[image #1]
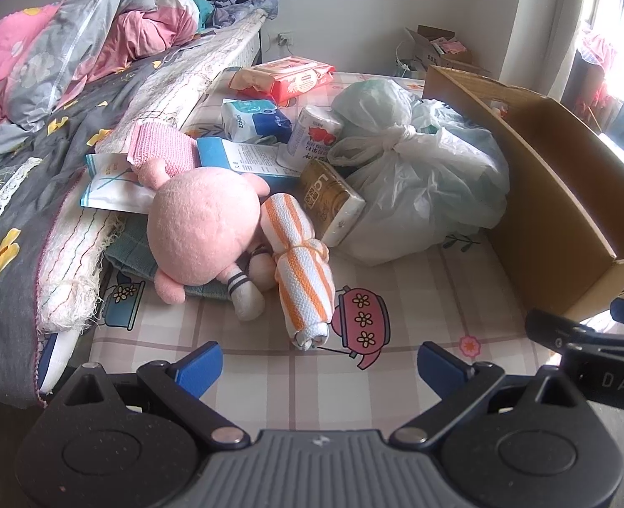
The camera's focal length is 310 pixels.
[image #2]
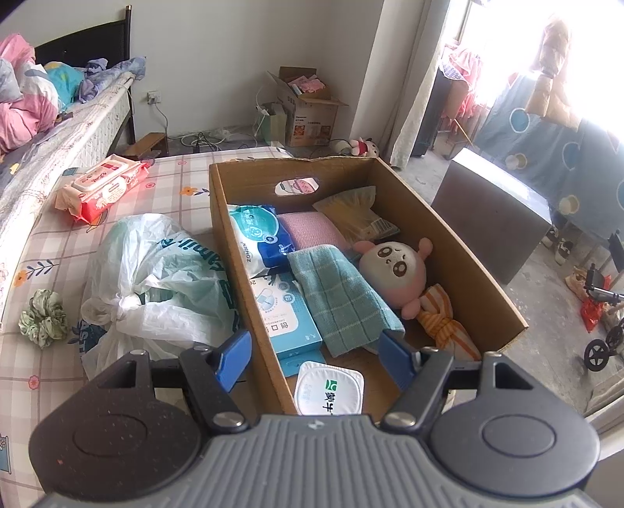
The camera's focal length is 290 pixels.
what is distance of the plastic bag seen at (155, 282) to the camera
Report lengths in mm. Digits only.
246
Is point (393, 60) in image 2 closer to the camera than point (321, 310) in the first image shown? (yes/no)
No
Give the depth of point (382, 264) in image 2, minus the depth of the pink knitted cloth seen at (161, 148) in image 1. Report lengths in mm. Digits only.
130
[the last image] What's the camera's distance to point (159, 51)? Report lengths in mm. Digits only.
1256
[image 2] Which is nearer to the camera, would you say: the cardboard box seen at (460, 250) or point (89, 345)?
point (89, 345)
